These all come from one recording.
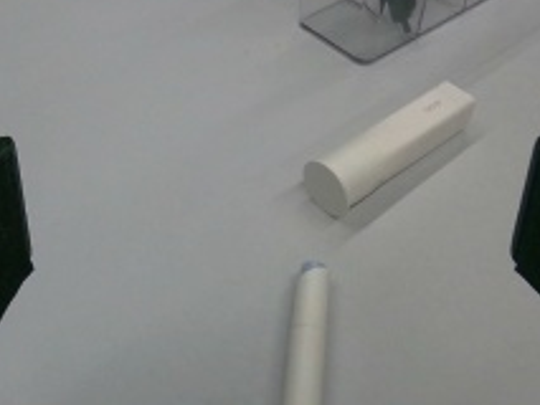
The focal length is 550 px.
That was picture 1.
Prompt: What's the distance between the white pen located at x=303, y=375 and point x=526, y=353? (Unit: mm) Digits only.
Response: 83

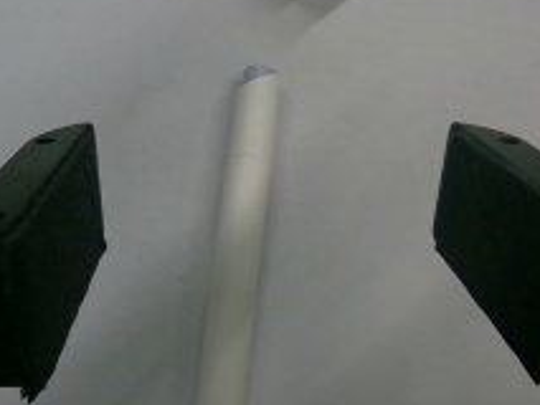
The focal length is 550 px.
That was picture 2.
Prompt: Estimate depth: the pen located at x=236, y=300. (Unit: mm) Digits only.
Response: 149

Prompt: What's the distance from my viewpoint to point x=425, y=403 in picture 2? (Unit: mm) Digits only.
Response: 159

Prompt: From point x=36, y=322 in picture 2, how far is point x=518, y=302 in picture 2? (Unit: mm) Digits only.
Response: 73

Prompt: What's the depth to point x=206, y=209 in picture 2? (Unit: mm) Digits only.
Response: 161

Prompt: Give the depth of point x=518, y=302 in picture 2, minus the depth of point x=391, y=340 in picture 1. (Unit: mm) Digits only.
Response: -121

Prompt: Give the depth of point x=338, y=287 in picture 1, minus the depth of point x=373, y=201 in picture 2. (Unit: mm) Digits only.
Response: 57

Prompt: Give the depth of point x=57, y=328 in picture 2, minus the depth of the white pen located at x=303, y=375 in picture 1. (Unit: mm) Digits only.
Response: -105

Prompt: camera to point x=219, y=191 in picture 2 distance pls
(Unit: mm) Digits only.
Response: 163

